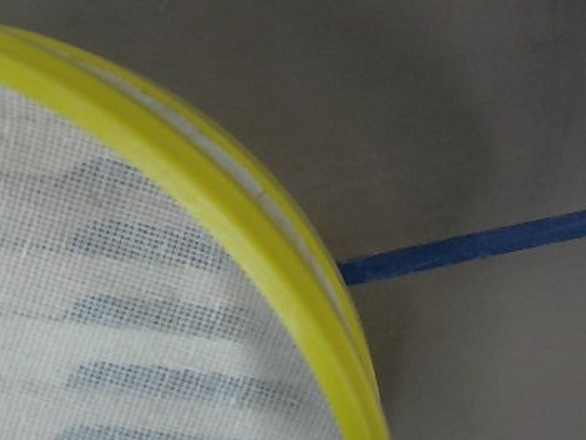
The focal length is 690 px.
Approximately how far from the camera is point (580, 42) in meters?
0.254

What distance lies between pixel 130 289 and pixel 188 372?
0.075 feet

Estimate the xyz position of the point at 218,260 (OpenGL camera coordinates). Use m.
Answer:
(-0.016, -0.009, -0.148)

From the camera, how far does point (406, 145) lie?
0.258 metres

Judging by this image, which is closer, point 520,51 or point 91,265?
point 91,265

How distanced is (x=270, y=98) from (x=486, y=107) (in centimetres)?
8.0

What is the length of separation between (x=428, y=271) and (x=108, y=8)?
0.494 feet

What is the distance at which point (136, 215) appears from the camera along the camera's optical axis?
0.149 metres

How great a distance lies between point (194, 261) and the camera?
15.0 cm

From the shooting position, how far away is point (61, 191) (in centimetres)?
15.0

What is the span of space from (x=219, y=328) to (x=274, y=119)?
12.1 cm

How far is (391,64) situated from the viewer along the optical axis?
0.837ft

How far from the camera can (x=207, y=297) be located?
151 mm

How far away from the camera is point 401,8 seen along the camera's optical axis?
0.832ft

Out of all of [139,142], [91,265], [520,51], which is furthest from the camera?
[520,51]

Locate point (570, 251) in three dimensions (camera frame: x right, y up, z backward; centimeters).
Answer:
(10.7, -1.2, -26.1)

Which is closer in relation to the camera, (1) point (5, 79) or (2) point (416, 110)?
(1) point (5, 79)

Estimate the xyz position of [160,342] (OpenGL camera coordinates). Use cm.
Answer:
(-3.0, -2.8, -15.6)

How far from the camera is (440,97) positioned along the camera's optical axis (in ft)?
0.841

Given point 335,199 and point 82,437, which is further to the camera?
point 335,199

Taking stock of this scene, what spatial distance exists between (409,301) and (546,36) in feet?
0.362

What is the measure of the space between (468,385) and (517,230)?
6.4 cm

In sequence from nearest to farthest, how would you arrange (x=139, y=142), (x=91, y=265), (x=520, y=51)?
(x=139, y=142), (x=91, y=265), (x=520, y=51)
